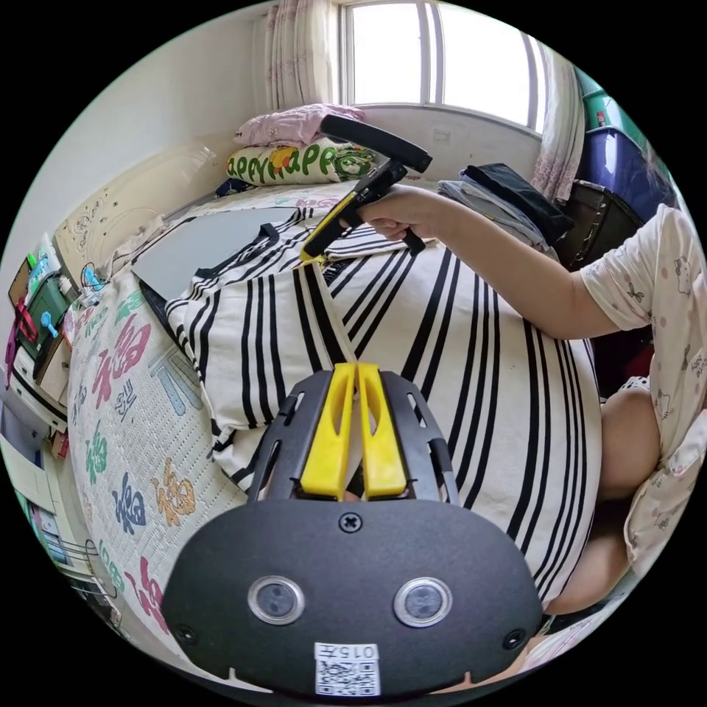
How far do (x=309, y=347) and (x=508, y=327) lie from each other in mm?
269

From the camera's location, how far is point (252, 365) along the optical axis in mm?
222

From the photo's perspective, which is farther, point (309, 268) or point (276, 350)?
point (309, 268)

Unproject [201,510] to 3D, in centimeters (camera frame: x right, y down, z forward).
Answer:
(-15.6, 15.1, 13.8)

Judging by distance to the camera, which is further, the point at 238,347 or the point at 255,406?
the point at 238,347

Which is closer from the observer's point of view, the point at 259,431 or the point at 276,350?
the point at 259,431

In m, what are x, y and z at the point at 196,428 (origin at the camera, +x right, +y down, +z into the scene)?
(-0.182, 0.077, 0.185)

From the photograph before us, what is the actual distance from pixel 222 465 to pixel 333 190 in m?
1.123

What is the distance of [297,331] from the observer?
247 millimetres

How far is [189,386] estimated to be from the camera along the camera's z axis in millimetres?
216

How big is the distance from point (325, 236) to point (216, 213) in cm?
95.6

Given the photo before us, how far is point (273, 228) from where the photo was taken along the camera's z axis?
41.6 cm

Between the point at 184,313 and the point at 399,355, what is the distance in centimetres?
34.0

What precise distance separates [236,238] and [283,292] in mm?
351

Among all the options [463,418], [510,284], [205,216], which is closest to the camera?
[463,418]

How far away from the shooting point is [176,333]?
9.58 inches

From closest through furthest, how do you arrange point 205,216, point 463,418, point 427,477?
point 427,477 → point 463,418 → point 205,216

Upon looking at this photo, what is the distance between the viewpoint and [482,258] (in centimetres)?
21.6

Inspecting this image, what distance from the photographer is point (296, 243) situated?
0.370 meters

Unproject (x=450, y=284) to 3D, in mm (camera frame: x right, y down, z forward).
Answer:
(147, -119, 293)

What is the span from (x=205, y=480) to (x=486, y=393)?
0.304m

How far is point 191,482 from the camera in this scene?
0.499 ft

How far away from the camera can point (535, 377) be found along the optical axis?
7.71 inches
